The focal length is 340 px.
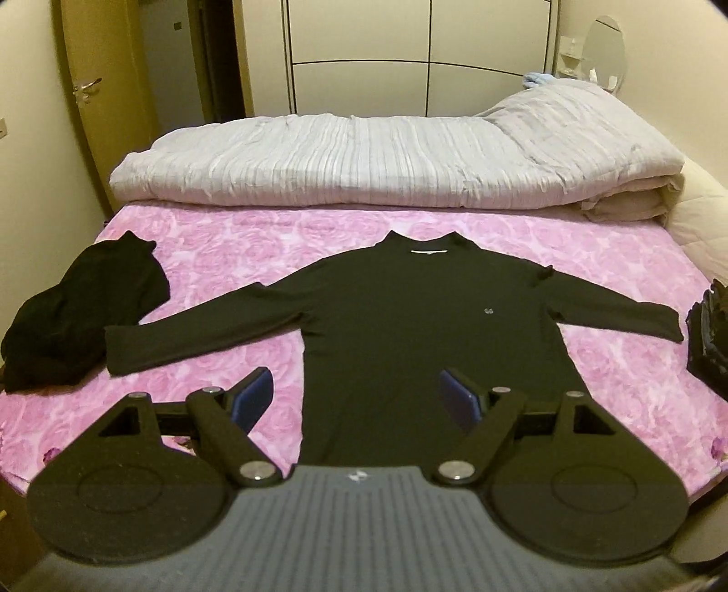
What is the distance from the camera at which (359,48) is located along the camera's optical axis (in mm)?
1618

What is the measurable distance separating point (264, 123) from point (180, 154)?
13.91 inches

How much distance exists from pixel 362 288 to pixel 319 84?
1.761 metres

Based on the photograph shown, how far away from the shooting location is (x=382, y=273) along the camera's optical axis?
70.0cm

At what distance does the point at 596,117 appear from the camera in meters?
0.814

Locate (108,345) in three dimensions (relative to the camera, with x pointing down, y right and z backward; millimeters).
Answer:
(78, -480, -496)

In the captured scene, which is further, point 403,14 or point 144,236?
point 403,14

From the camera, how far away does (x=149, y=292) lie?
0.646 m

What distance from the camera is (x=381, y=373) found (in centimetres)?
54.2

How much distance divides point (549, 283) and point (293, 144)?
0.811m

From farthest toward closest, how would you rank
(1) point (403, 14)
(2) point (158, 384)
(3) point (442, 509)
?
(1) point (403, 14)
(2) point (158, 384)
(3) point (442, 509)

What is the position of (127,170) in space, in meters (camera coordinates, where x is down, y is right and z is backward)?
(-0.453, -0.808, -0.871)

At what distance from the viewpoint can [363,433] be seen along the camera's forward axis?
0.470 meters

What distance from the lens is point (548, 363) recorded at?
0.537m

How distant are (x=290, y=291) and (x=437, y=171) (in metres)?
0.495

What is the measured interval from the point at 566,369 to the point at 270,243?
27.10 inches

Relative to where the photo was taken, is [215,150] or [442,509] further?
[215,150]

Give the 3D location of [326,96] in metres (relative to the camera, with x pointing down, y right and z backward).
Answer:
(-1.305, -0.249, -1.835)

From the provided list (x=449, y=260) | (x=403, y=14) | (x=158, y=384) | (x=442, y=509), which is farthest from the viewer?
(x=403, y=14)

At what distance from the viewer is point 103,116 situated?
4.025 ft

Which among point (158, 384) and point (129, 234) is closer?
point (158, 384)

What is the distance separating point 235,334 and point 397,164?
1.950 ft

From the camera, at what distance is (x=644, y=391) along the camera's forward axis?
47.2 cm
